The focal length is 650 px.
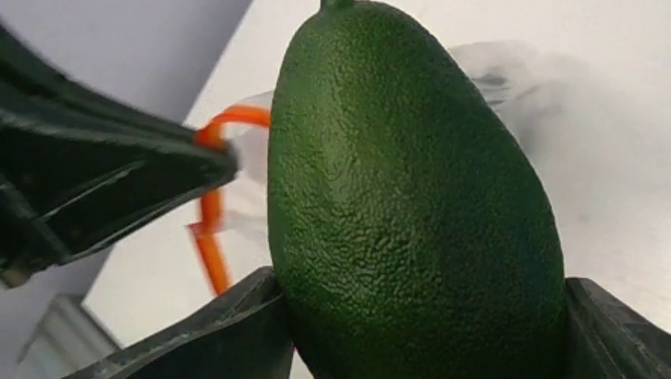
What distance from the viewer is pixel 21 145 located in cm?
27.7

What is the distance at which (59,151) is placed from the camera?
280 millimetres

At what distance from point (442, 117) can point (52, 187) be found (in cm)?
21.9

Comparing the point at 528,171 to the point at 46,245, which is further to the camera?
the point at 46,245

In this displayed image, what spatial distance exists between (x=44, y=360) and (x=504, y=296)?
2.571 feet

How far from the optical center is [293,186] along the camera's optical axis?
121mm

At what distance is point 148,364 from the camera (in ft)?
0.298

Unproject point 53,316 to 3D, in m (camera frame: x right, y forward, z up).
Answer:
(-0.321, 0.808, -0.148)

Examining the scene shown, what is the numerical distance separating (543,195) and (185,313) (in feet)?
1.928

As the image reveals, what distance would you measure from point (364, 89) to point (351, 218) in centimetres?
2.3

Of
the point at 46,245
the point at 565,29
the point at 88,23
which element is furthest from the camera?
the point at 88,23

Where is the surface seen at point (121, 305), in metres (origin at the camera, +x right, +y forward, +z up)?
(-0.224, 0.737, -0.125)

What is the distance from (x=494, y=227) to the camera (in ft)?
0.366

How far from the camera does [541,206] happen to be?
120 mm

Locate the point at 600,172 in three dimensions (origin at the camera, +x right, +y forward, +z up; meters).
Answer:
(0.185, 0.432, 0.012)

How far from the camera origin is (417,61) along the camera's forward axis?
122 mm

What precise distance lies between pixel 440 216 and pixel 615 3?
0.436 meters

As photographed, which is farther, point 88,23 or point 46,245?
point 88,23

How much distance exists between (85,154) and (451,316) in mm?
214

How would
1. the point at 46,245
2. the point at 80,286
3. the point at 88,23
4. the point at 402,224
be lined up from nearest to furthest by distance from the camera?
the point at 402,224 → the point at 46,245 → the point at 88,23 → the point at 80,286

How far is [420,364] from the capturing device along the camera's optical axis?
0.109 m

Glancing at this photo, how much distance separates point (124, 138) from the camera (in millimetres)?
282

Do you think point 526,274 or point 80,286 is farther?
point 80,286
